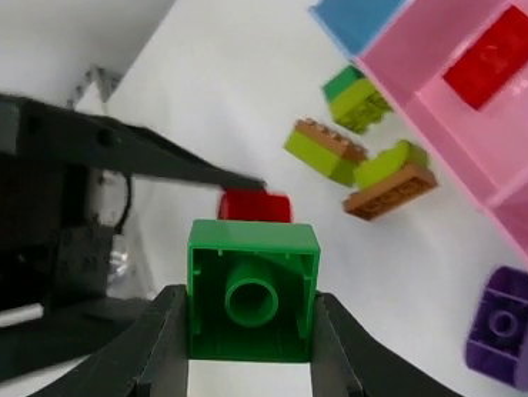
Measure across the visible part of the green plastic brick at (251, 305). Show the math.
Actual size: about 3.5 cm
Endpoints: (249, 361), (255, 221)
Apparent size = sqrt((255 - 249)^2 + (361 - 221)^2) = 140 px
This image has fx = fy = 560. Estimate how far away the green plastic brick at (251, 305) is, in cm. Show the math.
Distance = focal length * actual size / apparent size = 560 * 3.5 / 140 = 14.0 cm
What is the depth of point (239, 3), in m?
0.635
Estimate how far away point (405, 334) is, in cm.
39.4
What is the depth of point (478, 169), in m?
0.377
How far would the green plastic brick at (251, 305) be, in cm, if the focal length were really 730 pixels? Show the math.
Distance = focal length * actual size / apparent size = 730 * 3.5 / 140 = 18.2 cm
